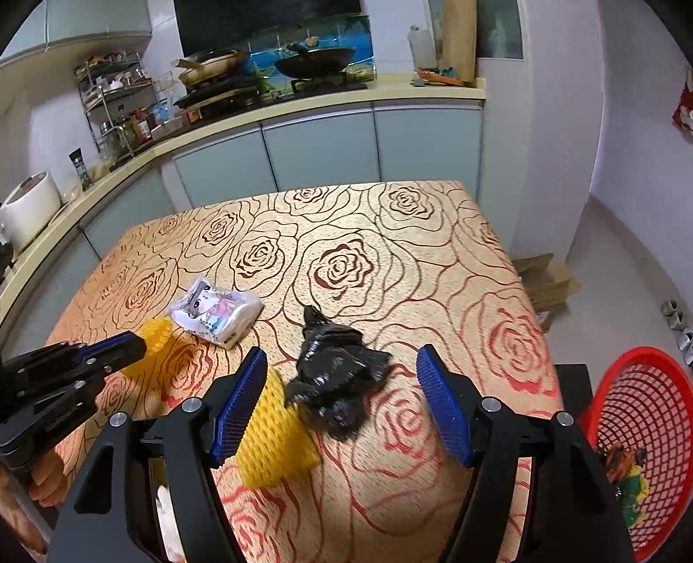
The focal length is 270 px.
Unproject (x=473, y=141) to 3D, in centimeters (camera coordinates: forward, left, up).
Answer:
(79.5, -44.4, 48.9)

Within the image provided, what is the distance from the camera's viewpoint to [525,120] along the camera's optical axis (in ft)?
1.720

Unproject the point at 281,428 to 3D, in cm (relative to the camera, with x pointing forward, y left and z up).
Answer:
(13.9, 3.7, -8.5)

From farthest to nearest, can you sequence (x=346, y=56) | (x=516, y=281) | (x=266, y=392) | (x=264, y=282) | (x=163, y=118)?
(x=163, y=118) → (x=346, y=56) → (x=264, y=282) → (x=516, y=281) → (x=266, y=392)

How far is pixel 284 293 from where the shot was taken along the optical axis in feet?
0.793

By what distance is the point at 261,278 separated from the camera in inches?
10.34

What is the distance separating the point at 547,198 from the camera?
2.155 ft

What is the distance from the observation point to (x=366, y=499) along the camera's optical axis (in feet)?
0.379

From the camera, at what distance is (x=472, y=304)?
0.666ft

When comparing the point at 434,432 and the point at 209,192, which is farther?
the point at 209,192

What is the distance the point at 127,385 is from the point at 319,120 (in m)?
0.842

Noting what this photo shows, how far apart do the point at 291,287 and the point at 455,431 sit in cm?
19.9

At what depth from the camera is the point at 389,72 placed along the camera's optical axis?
1.049m

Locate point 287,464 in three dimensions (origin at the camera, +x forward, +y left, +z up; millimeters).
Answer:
(124, 32, -101)

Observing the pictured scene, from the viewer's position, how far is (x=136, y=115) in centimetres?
82.6

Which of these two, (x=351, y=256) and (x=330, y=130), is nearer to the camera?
(x=351, y=256)

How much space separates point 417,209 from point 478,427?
0.946ft

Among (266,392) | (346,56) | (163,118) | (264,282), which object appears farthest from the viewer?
(163,118)

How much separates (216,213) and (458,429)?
43.1cm

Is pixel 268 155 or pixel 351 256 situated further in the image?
pixel 268 155

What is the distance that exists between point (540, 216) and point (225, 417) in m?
0.951

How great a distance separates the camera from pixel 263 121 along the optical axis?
748 mm

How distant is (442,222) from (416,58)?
1.231 meters
